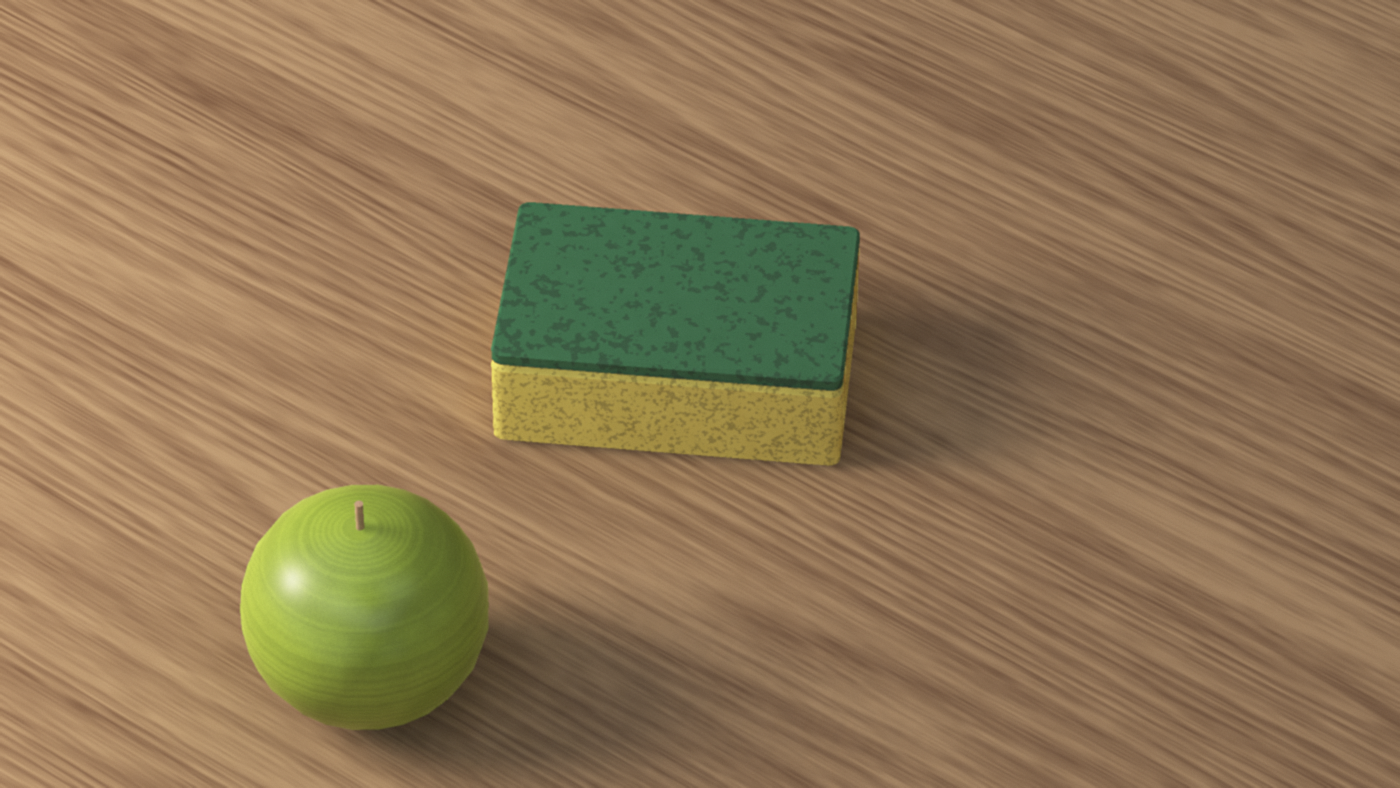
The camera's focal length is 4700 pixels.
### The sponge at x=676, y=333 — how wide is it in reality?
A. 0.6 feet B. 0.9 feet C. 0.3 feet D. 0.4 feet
C

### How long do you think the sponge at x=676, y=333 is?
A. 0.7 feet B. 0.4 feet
B

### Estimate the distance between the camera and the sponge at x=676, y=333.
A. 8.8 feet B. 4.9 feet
B

